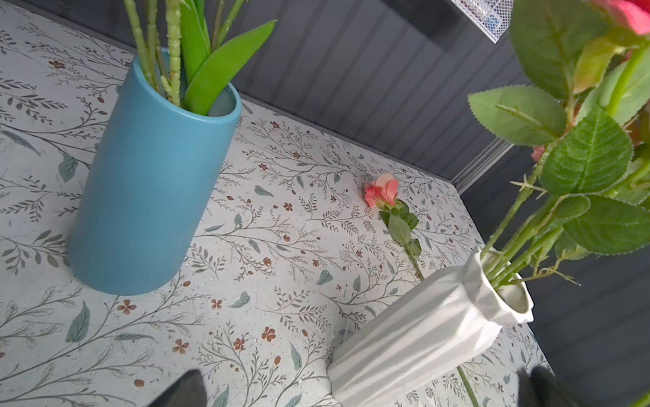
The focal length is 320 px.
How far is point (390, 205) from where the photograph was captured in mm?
656

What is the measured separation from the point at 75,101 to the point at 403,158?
2.364ft

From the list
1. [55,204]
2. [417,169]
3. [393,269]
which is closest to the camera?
[55,204]

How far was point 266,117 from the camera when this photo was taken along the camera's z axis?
2.171 feet

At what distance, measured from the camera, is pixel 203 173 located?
0.860 ft

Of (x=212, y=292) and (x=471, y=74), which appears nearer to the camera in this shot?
(x=212, y=292)

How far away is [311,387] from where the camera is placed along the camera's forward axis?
1.253 ft

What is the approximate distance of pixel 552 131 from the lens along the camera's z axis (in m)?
0.161

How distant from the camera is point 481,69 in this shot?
0.739 m

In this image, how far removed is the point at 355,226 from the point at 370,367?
11.39 inches

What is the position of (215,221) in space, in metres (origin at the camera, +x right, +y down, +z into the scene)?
(-0.142, 0.022, 0.453)

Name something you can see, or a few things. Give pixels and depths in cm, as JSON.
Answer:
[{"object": "pink-budded flower", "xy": [384, 193], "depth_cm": 64.4}, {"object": "white ribbed vase", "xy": [422, 337], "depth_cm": 29.2}, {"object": "blue vase", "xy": [153, 192], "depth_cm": 25.7}]

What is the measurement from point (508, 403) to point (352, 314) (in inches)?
13.04

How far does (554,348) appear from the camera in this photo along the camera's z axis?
71.1 centimetres

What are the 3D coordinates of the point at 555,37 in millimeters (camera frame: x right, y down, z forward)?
(105, -70, 134)

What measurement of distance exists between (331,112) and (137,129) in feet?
1.898

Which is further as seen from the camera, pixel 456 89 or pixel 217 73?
pixel 456 89

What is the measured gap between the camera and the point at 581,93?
0.147 meters
